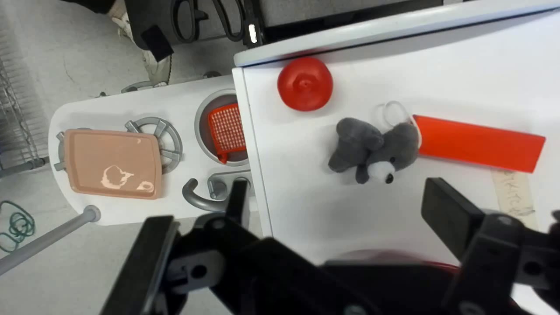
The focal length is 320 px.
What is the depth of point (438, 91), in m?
0.250
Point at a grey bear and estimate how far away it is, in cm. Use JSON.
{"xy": [395, 144], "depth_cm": 22.8}
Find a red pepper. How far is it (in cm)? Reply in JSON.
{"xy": [305, 84], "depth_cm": 22.1}
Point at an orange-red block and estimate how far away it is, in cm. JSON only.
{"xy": [481, 142], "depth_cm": 24.0}
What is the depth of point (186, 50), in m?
1.004
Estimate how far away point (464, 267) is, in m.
0.085
